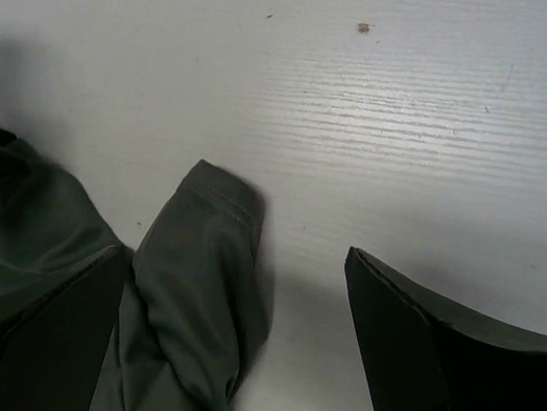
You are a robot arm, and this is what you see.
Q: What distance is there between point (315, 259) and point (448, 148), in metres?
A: 0.09
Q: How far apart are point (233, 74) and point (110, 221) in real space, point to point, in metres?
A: 0.14
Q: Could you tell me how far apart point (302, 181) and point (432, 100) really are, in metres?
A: 0.08
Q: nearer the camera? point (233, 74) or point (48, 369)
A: point (48, 369)
